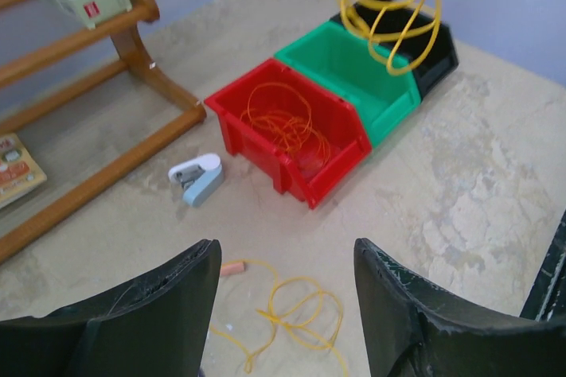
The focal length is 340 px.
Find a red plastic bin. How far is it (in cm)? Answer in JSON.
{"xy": [337, 122], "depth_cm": 44.2}
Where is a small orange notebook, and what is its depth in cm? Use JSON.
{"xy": [1, 173], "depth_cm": 40.3}
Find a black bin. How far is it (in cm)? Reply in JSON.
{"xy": [440, 63], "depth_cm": 52.4}
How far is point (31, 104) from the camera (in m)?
0.49
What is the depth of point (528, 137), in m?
0.51
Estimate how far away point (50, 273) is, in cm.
36.9
